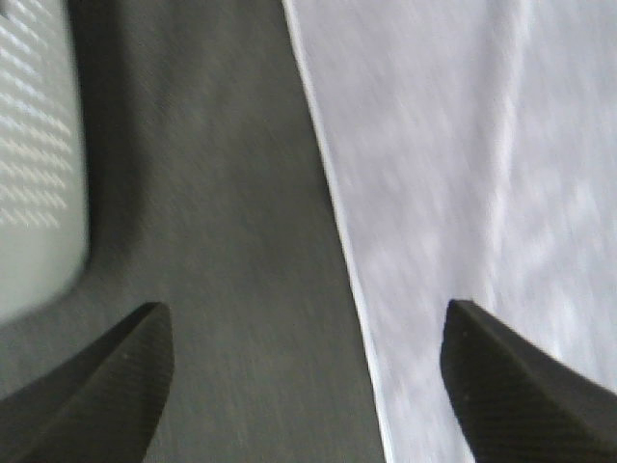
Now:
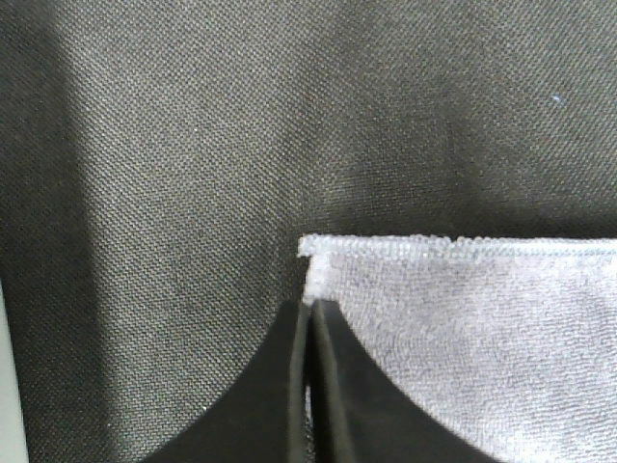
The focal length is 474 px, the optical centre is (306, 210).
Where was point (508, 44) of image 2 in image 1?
out of view
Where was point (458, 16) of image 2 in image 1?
out of view
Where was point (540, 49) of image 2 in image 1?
out of view
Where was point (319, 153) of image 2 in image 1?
out of view
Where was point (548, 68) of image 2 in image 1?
out of view
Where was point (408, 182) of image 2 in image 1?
out of view
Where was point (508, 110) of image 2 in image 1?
out of view
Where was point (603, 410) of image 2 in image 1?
out of view
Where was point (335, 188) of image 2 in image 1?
out of view
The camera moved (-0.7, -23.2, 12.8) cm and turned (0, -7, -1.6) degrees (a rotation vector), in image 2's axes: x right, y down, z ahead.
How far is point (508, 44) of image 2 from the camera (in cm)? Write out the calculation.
Same point in image 1: out of view, so can't triangulate
Depth ≈ 18.8 cm
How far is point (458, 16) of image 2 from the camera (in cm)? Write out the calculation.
Same point in image 1: out of view, so can't triangulate
Depth ≈ 18.9 cm
